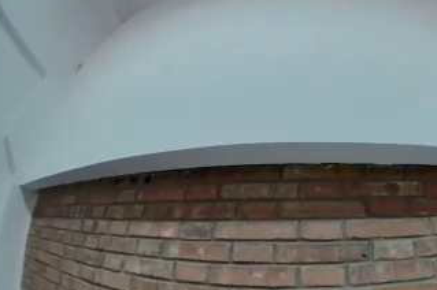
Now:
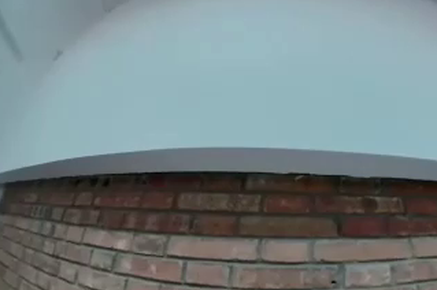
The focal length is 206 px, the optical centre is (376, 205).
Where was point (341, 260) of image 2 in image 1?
[370, 237]
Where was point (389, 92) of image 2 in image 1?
[407, 87]
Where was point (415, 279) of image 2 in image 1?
[435, 253]
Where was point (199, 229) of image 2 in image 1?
[243, 214]
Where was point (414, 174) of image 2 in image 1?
[432, 160]
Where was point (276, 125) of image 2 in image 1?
[310, 121]
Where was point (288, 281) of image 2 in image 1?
[325, 255]
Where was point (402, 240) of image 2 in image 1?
[422, 219]
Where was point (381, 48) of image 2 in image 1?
[396, 45]
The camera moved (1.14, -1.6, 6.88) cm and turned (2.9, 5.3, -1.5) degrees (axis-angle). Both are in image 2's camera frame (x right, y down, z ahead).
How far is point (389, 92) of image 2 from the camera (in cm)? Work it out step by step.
In image 1: (407, 87)
Lens distortion: too large to triangulate
Estimated depth ≈ 50.2 cm
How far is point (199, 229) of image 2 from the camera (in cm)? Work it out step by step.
In image 1: (243, 214)
Lens distortion: too large to triangulate
Estimated depth ≈ 38.9 cm
